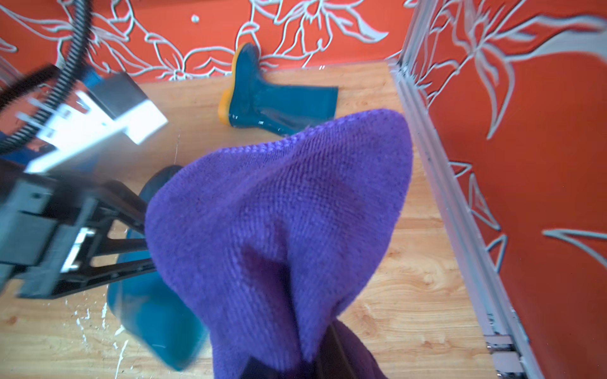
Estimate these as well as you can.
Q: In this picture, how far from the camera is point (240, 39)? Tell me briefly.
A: Looking through the camera, point (240, 39) is about 58 centimetres away.
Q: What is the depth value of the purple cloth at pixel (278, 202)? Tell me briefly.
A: The purple cloth at pixel (278, 202) sits 7 centimetres from the camera.
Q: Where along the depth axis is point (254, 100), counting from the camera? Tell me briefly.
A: In camera coordinates, point (254, 100) has a depth of 51 centimetres.
